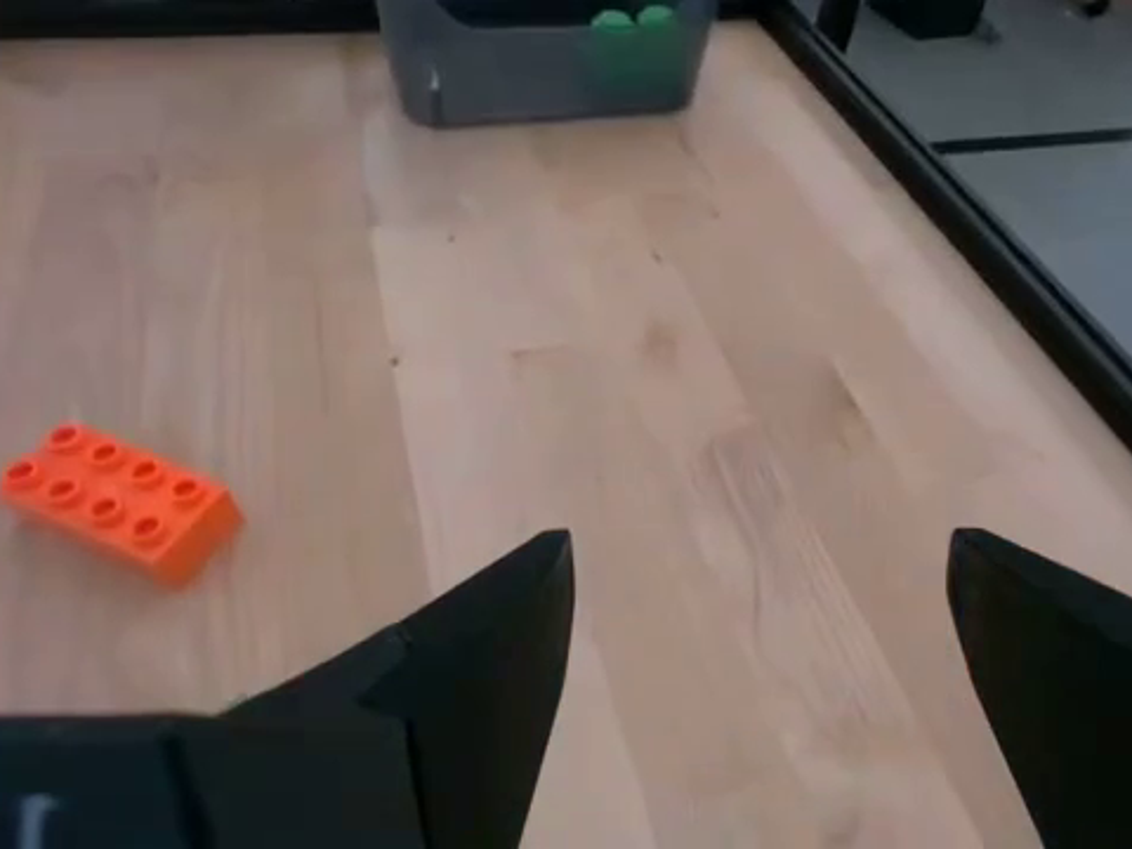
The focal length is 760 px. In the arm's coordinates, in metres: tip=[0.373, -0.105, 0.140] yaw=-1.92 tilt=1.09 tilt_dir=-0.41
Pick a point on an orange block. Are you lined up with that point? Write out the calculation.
Orange block: pixel (119, 496)
Going straight down, the gripper lands at: (664, 830)
Error right in the image ≈ -0.176 m
Error up in the image ≈ 0.083 m
Image right, in the arm's axes = (cos(yaw), sin(yaw)) = (cos(-1.92), sin(-1.92)) = (-0.342, -0.940)
Image up, in the arm's axes = (-sin(yaw), cos(yaw)) = (0.940, -0.342)
Move = error right × image right + error up × image up = -0.176 × (-0.342, -0.940) + 0.083 × (0.940, -0.342) = (0.138, 0.137) m
New position = tip + move = (0.373, -0.105) + (0.138, 0.137) = (0.511, 0.032) m
Length of the move = √(0.138² + 0.137²) = 0.194 m
Lined up (within 0.02 m)? 0.194 ≥ 0.02, so no
